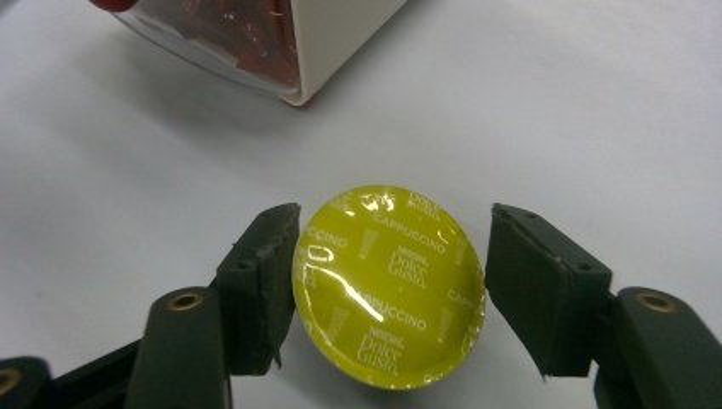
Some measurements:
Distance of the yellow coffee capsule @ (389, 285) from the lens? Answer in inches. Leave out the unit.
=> 3.5
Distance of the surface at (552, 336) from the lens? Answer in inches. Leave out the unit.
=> 2.8
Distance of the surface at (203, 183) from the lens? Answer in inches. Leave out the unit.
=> 5.9
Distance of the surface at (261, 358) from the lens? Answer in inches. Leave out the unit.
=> 2.8
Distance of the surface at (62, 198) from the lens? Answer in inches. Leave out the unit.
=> 5.7
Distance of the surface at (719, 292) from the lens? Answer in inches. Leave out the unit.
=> 5.4
